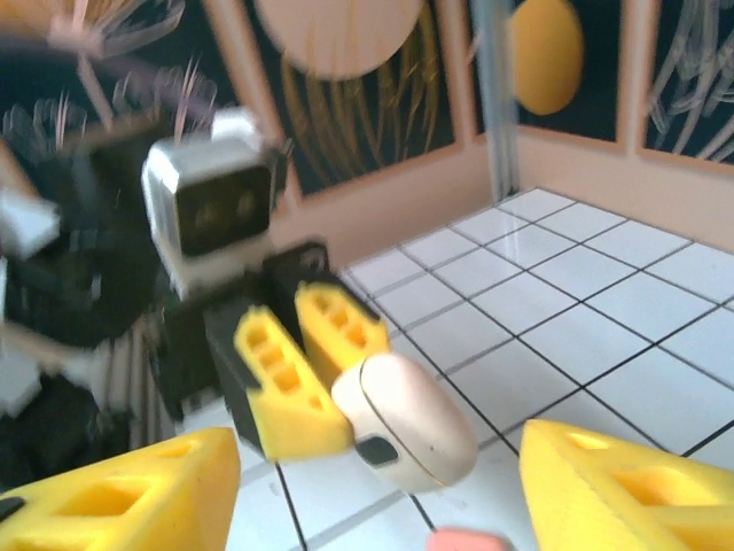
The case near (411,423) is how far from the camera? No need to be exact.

The case near (411,423) is at a depth of 15 cm.

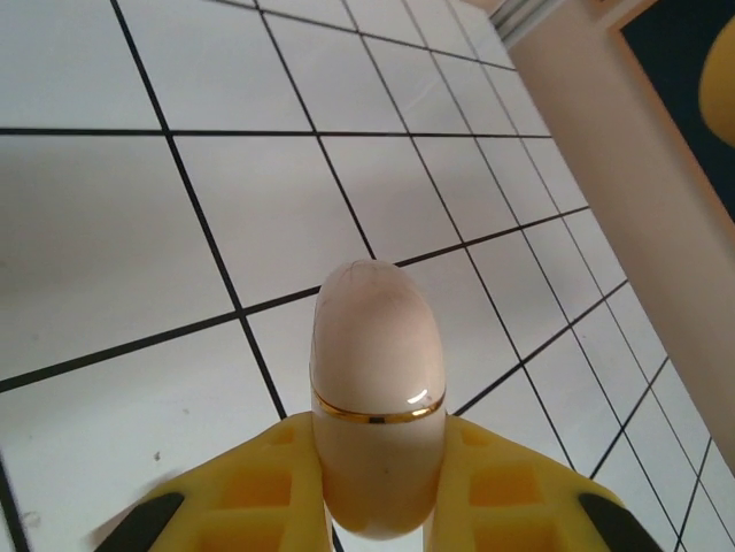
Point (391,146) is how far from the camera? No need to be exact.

Point (391,146) is at a depth of 35 cm.

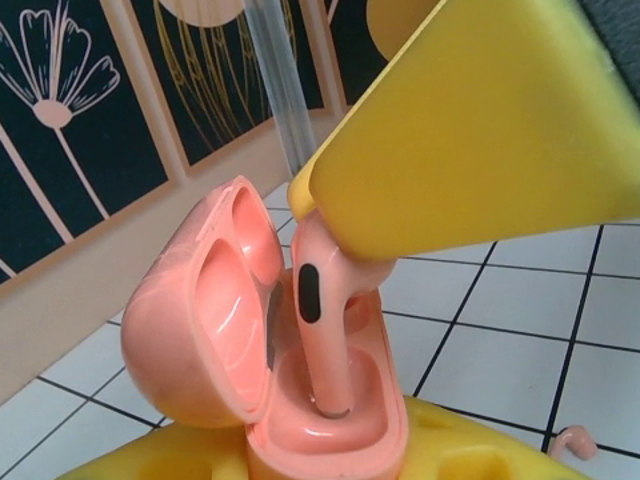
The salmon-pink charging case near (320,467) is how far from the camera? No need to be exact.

The salmon-pink charging case near (320,467) is at a depth of 6 cm.

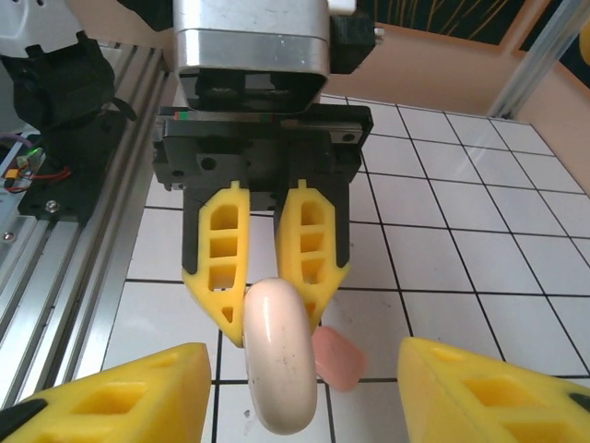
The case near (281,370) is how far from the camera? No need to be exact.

The case near (281,370) is at a depth of 11 cm.

